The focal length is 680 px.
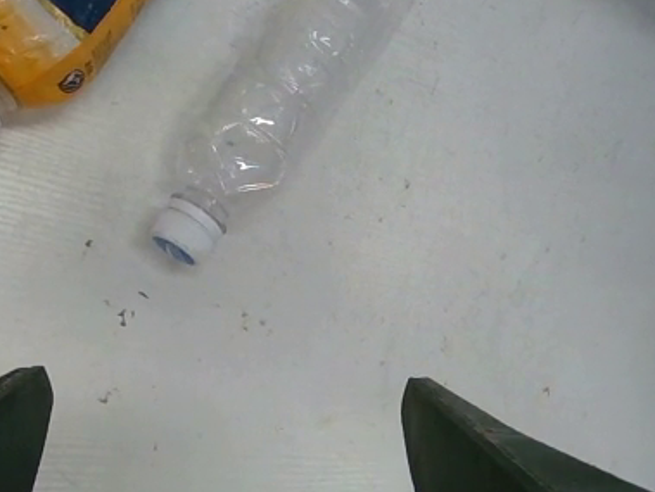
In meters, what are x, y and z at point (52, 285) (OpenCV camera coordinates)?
(-0.136, 0.019, 0.324)

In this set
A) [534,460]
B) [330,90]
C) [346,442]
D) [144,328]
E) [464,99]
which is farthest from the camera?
[464,99]

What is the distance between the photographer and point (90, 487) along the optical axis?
328 mm

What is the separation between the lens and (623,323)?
1.801 feet

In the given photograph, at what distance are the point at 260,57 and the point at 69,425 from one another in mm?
212

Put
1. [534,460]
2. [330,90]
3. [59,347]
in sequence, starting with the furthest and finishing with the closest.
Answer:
1. [330,90]
2. [59,347]
3. [534,460]

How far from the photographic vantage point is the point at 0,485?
0.111 meters

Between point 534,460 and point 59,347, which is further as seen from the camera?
point 59,347

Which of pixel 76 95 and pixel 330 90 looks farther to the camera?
pixel 330 90

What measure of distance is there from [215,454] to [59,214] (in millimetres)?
155

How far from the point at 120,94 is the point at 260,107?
0.238 feet

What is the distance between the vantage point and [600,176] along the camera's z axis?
539 millimetres

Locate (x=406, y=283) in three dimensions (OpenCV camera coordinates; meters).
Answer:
(0.050, 0.025, 0.440)

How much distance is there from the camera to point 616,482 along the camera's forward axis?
0.089 m

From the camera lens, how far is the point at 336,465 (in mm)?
407

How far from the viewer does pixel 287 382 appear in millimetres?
392

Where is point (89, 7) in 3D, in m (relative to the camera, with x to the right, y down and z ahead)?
(-0.101, -0.101, 0.287)

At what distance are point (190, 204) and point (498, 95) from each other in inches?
10.10

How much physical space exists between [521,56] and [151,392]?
0.341 metres

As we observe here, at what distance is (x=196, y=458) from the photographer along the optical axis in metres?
0.360

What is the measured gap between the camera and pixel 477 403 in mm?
469

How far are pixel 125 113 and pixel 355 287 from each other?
16.9cm

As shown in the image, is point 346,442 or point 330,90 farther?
point 346,442
